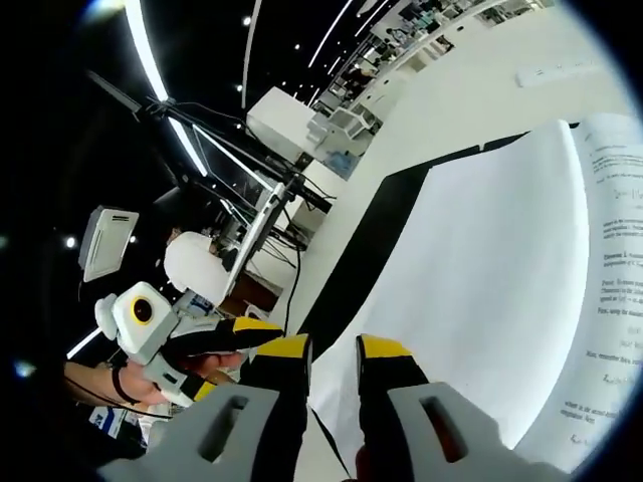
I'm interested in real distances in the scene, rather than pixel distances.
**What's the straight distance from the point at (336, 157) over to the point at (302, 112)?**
137 centimetres

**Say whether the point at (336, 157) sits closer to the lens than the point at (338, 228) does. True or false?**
False

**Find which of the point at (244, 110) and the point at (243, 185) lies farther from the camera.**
The point at (244, 110)

